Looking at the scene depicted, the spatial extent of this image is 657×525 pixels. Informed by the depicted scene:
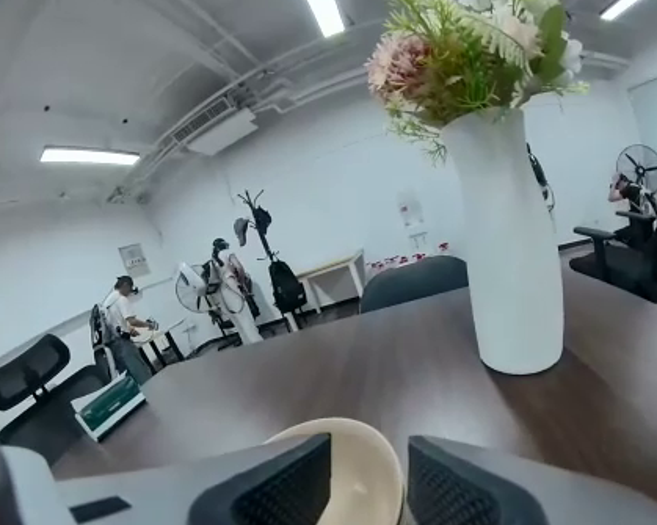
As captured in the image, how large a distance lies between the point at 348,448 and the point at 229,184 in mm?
3973

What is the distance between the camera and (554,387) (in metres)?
0.13

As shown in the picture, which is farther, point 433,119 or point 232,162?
point 232,162

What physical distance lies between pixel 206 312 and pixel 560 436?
169.51 inches

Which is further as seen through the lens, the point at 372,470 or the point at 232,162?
the point at 232,162

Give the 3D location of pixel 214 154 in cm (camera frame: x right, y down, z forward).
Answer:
(-165.4, -159.3, 334.5)

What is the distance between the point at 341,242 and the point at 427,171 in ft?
4.66

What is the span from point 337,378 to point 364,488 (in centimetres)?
17.6

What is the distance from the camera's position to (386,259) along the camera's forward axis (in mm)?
3037

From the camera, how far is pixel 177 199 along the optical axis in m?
3.81

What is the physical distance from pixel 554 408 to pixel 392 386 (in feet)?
0.54

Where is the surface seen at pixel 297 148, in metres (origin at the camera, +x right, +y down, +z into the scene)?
(-0.446, -1.562, 3.242)

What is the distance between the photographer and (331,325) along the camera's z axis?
1.662 feet

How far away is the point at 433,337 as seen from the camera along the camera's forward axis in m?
0.30

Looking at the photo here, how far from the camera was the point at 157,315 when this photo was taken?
3.47 m

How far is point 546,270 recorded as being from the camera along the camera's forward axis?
0.15 metres

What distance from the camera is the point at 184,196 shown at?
148.58 inches

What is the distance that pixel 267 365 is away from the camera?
417 mm

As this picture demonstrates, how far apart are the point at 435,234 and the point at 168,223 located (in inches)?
167.14

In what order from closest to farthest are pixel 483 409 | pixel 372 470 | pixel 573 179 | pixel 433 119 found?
pixel 372 470, pixel 483 409, pixel 433 119, pixel 573 179

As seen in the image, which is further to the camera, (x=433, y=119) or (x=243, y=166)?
(x=243, y=166)

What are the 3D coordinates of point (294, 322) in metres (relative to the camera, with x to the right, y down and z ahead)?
(-0.393, 0.647, 2.578)

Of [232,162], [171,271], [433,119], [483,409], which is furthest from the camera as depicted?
[171,271]
